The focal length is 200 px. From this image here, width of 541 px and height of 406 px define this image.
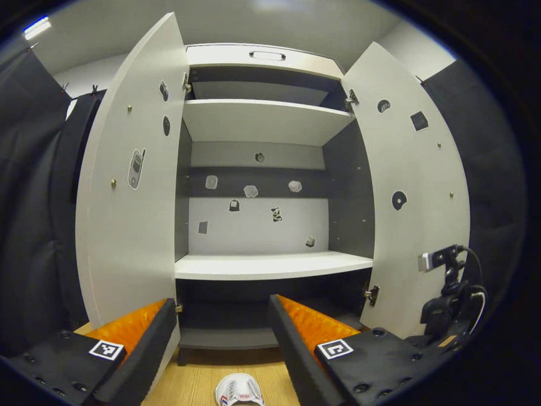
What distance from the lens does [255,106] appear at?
466mm

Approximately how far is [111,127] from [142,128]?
7.3 centimetres

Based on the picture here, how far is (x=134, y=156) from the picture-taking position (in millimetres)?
175

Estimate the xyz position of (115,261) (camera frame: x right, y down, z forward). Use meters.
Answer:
(-0.134, 0.060, 0.130)

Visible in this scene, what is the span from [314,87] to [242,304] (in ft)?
2.896

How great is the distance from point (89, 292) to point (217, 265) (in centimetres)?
35.4

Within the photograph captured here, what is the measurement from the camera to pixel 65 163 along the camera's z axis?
1.876 feet

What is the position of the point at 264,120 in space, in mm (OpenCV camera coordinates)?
(-6, -270, 536)

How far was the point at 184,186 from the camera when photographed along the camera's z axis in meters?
0.528

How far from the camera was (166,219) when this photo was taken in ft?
0.978

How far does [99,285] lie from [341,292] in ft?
2.132

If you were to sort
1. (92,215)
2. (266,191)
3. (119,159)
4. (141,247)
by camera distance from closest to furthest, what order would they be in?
(92,215), (119,159), (141,247), (266,191)

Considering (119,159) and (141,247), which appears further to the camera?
(141,247)

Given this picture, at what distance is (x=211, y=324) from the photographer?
1.486 ft

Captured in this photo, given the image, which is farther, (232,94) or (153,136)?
(232,94)

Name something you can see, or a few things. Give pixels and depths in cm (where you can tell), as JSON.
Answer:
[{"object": "white shoe", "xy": [240, 401]}, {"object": "shoe cabinet", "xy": [273, 265], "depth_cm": 44.9}, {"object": "stand", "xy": [448, 287]}]

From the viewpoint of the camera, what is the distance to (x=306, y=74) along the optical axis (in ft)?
1.644

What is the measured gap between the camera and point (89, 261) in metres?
0.092
